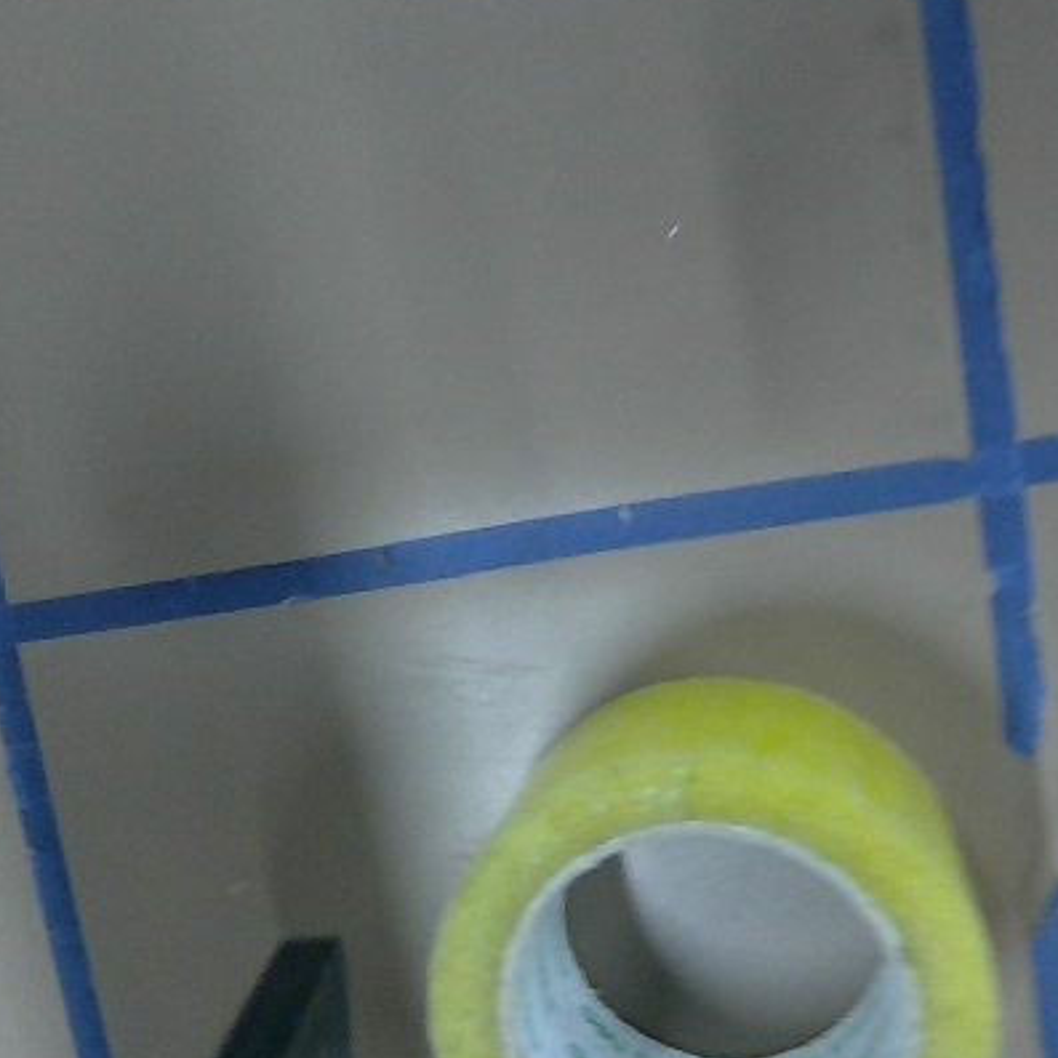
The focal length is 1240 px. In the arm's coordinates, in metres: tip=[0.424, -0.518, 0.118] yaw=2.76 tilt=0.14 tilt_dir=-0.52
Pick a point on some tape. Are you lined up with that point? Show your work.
Tape: at (763, 766)
Going straight down, the gripper lands at: (744, 788)
Gap right in the image ~ 0.004 m
Gap up in the image ~ 0.004 m
Image right, in the arm's axes = (cos(yaw), sin(yaw)) = (cos(2.76), sin(2.76)) = (-0.928, 0.372)
Image up, in the arm's axes = (-sin(yaw), cos(yaw)) = (-0.372, -0.928)
Move = gap right * image right + gap up * image up = 0.004 * (-0.928, 0.372) + 0.004 * (-0.372, -0.928) = (-0.005, -0.002) m
Target = tip + move = (0.424, -0.518) + (-0.005, -0.002) = (0.419, -0.520) m
Distance to move = sqrt((-0.005)**2 + (-0.002)**2) = 0.005 m
Lined up (within 0.02 m)? 0.005 < 0.02, so yes
